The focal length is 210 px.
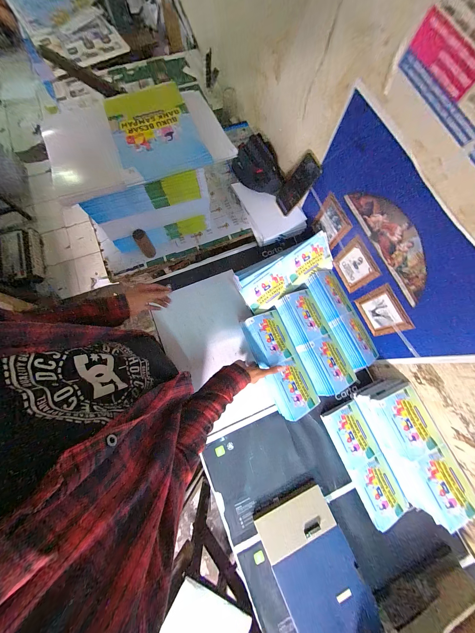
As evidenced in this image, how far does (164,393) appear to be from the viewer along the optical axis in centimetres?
36.7

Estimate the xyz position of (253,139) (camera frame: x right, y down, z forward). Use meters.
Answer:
(0.058, -0.644, 0.758)

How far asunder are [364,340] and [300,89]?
72.0cm

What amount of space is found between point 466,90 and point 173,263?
72.5 cm

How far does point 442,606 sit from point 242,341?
0.811 meters

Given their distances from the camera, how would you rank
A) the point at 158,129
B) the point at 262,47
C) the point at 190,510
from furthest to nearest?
the point at 190,510, the point at 262,47, the point at 158,129

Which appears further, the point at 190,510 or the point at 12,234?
the point at 12,234

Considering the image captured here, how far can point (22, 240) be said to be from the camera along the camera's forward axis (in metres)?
1.652

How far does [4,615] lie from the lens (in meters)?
0.117

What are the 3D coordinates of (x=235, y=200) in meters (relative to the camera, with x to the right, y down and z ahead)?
(-0.008, -0.440, 0.793)

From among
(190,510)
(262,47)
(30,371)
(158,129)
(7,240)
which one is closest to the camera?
(30,371)

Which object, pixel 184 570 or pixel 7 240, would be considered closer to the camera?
pixel 184 570

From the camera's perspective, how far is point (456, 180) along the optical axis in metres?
0.340

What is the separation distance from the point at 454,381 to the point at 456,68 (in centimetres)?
55.4

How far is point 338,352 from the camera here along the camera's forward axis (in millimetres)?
631

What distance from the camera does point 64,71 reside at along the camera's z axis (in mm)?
962

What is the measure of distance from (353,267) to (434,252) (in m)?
0.212

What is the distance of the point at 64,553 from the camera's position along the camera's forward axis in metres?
0.145

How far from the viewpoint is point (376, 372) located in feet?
2.272

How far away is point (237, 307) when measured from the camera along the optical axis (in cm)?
73.3

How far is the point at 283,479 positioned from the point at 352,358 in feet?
1.355

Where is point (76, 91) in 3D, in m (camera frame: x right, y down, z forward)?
(-0.742, -1.037, 0.961)

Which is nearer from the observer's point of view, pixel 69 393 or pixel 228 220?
pixel 69 393
